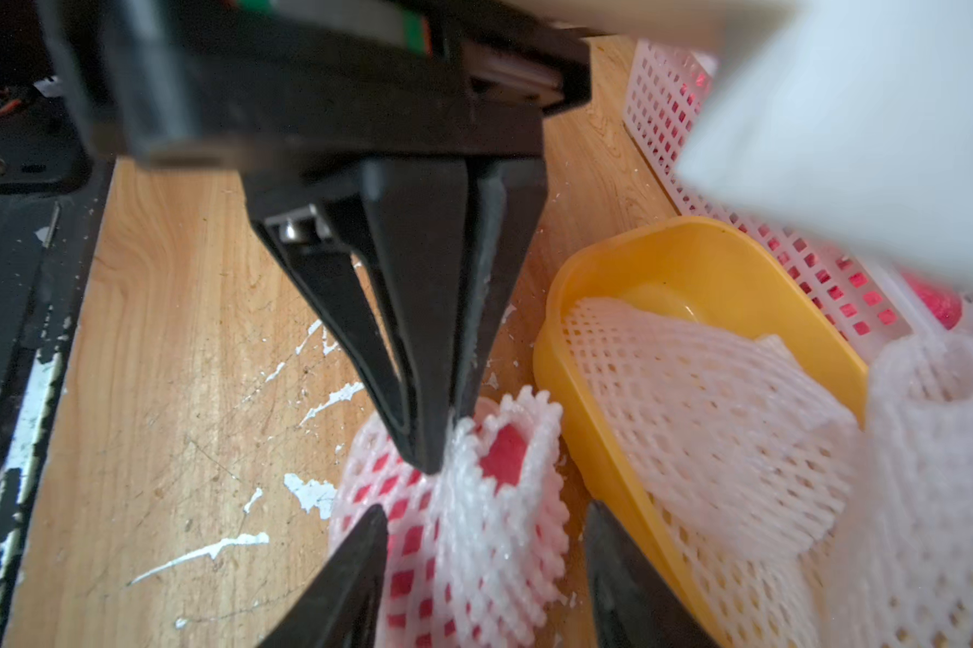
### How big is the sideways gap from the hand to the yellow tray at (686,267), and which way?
right: 13.6 centimeters

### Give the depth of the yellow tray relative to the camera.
25.4 centimeters

